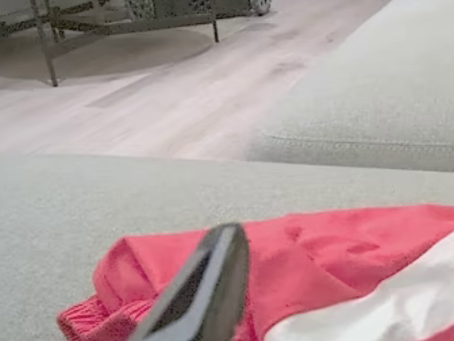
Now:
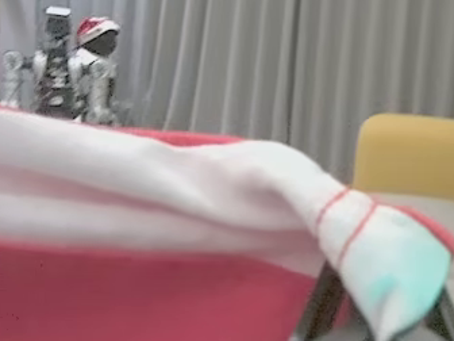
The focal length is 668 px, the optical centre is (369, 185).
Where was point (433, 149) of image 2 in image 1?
out of view
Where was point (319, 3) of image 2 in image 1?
out of view
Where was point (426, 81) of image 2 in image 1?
out of view
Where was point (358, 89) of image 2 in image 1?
out of view
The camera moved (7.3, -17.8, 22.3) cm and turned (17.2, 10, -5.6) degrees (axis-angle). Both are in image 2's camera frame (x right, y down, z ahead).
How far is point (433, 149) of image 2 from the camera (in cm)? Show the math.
Match in image 1: out of view, so can't triangulate
Depth ≈ 283.2 cm
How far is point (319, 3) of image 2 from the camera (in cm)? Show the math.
Match in image 1: out of view, so can't triangulate
Depth ≈ 378.4 cm
